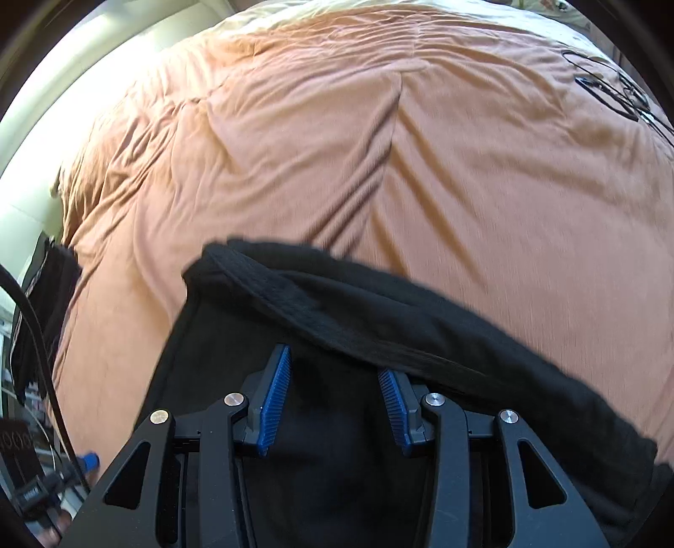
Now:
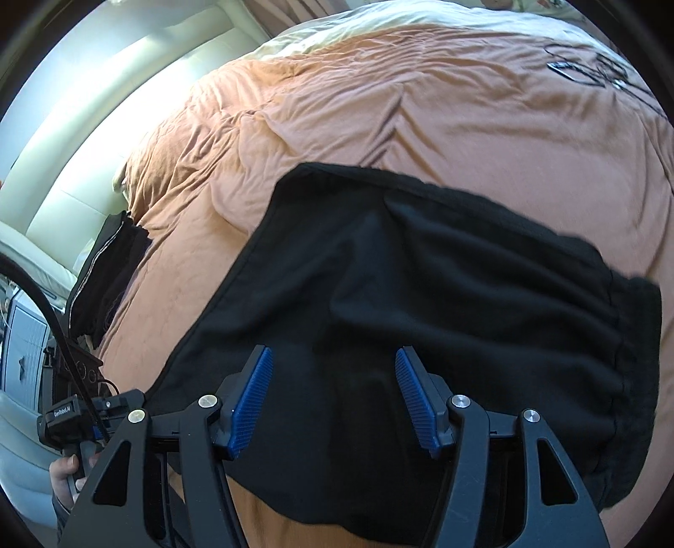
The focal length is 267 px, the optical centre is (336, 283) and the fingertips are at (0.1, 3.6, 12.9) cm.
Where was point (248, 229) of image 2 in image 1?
[168, 307]
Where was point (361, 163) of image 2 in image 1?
[336, 213]
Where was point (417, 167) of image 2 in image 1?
[429, 225]
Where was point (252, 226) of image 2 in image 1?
[175, 302]
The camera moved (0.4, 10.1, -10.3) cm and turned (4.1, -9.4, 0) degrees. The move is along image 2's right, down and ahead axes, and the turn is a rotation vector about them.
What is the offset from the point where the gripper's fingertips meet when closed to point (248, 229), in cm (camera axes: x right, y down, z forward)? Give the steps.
In image 1: (168, 307)
Lens distortion: significant, but it mostly cancels in the depth
Corrected for the turn = (168, 307) rotated by (-4.1, 9.4, 0) degrees = (223, 324)
Disparity in y = 324 - 229 = 95 px
Pixels from centre = 324 - 283 = 41 px
Depth = (focal length × move down - pixels from centre × move ahead) / disparity = (267 × 10.1 - 41 × (-10.3)) / 95 = (2696.7 - (-422.3)) / 95 = 3119 / 95 = 32.8 cm
Right of the camera ≈ -11.4 cm
Down from the camera ≈ -7.0 cm
Offset = (right, down, depth) - fingertips = (-11.4, -7.0, 32.8) - (0.1, 3.6, 12.9) = (-11.5, -10.6, 19.9) cm
Would the fingertips close on that exact spot? no
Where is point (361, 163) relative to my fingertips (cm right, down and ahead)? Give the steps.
In image 1: (336, 213)
Lens distortion: too large to triangulate
Estimated depth ≈ 30.5 cm
Right of the camera ≈ 3.1 cm
Down from the camera ≈ -14.7 cm
Offset = (right, down, depth) - fingertips = (3.1, -14.7, 30.5) - (0.1, 3.6, 12.9) = (3.0, -18.3, 17.6) cm
Would the fingertips close on that exact spot? no
